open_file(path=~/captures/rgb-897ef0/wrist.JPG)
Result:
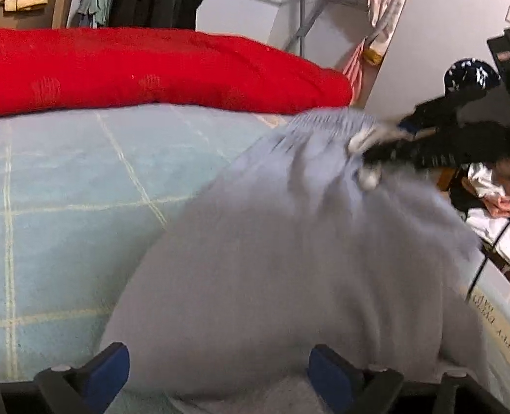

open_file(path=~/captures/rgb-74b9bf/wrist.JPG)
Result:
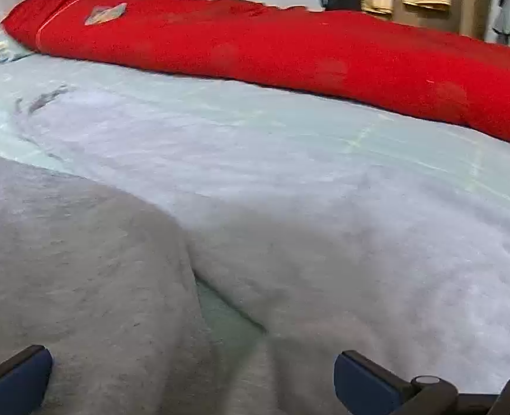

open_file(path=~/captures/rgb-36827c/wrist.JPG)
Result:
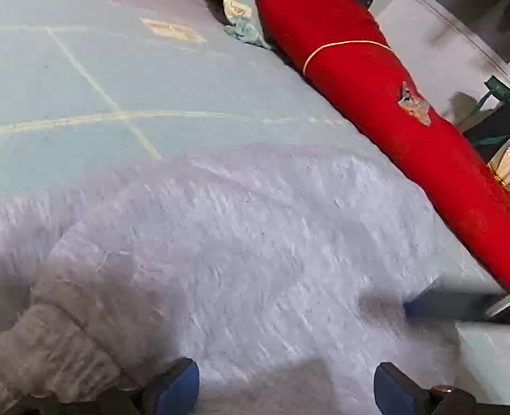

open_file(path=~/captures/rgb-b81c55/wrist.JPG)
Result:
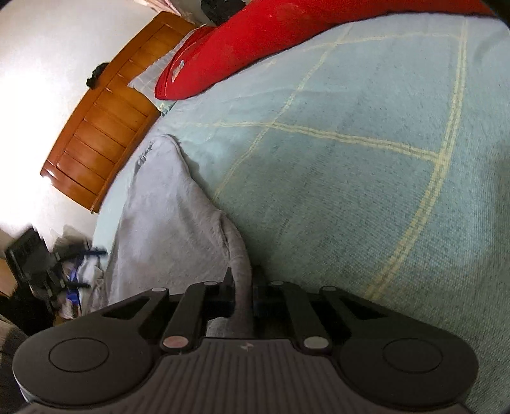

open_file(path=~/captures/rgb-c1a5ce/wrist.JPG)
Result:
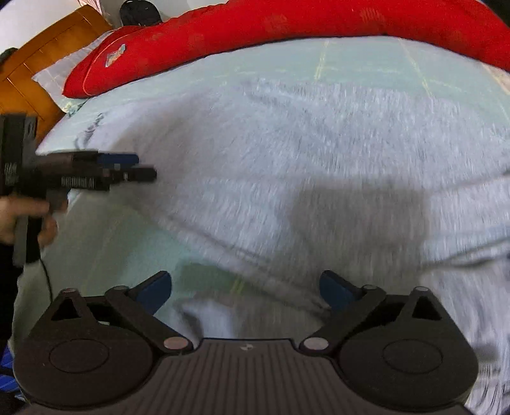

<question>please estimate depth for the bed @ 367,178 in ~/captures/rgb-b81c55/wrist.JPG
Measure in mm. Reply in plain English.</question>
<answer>That's 107 mm.</answer>
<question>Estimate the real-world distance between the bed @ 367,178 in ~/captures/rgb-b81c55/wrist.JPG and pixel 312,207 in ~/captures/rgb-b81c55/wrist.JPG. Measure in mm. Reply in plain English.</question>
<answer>My estimate is 34 mm.</answer>
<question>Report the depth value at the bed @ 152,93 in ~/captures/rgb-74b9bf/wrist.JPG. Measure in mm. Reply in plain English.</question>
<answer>I'd estimate 704 mm.</answer>
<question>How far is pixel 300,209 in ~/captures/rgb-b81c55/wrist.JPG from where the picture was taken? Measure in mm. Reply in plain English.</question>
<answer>Estimated at 133 mm.</answer>
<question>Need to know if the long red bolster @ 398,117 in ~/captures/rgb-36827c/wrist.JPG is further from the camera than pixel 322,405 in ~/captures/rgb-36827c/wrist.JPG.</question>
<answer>Yep.</answer>
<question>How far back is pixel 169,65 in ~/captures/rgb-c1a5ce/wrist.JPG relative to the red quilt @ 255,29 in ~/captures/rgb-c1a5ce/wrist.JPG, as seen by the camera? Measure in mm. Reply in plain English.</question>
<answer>The gap is 115 mm.</answer>
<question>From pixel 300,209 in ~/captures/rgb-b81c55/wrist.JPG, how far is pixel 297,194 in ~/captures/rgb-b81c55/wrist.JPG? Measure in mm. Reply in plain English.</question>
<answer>Best guess: 12 mm.</answer>
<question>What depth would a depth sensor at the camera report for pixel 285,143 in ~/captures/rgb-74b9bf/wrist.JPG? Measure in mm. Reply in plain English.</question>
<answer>511 mm, roughly.</answer>
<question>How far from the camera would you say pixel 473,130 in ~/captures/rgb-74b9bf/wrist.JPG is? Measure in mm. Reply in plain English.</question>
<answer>I'd say 630 mm.</answer>
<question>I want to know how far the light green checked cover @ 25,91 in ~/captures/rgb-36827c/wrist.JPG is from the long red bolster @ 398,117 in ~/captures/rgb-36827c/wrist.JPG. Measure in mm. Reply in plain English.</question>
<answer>About 625 mm.</answer>
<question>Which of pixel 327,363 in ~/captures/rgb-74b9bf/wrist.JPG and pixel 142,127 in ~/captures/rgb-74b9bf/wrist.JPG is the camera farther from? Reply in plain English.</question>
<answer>That would be pixel 142,127 in ~/captures/rgb-74b9bf/wrist.JPG.</answer>
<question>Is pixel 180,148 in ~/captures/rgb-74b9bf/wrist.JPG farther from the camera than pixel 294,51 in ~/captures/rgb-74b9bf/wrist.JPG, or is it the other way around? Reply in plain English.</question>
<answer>Farther: pixel 294,51 in ~/captures/rgb-74b9bf/wrist.JPG</answer>
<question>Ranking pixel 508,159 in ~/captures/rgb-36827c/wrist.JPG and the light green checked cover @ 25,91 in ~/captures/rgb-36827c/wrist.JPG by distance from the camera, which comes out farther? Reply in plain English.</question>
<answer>Pixel 508,159 in ~/captures/rgb-36827c/wrist.JPG is farther.</answer>
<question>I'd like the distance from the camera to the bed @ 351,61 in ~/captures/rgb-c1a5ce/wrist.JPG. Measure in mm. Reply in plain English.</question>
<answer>Maybe 276 mm.</answer>
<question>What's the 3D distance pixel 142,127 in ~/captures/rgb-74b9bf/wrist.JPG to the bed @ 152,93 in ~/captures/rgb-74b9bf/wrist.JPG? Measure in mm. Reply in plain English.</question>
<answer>Close to 180 mm.</answer>
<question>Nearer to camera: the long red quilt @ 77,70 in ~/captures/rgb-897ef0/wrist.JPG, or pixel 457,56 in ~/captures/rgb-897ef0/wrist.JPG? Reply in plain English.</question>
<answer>The long red quilt @ 77,70 in ~/captures/rgb-897ef0/wrist.JPG, it seems.</answer>
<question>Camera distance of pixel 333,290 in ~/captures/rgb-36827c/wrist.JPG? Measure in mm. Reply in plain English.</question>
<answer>Maybe 205 mm.</answer>
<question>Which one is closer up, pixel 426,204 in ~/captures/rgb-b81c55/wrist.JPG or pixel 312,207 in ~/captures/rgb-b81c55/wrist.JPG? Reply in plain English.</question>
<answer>That's pixel 426,204 in ~/captures/rgb-b81c55/wrist.JPG.</answer>
